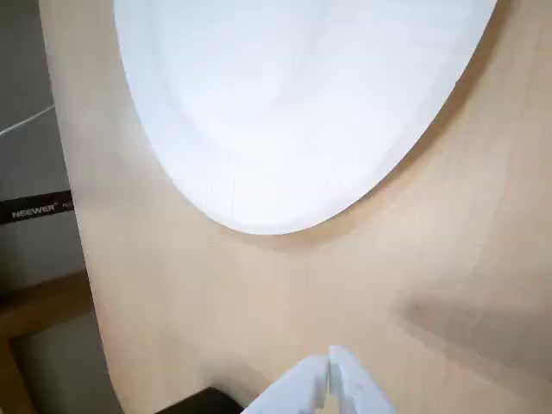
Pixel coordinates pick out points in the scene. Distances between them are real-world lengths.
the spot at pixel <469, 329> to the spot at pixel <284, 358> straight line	8.6 centimeters
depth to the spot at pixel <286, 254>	13.2 centimeters
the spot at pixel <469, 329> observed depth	9.2 centimeters
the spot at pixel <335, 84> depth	9.3 centimeters
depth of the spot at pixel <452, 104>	8.0 centimeters
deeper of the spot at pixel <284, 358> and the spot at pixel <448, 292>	the spot at pixel <284, 358>
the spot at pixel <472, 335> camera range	9.2 centimeters
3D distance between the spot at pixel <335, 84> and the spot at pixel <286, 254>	6.9 centimeters
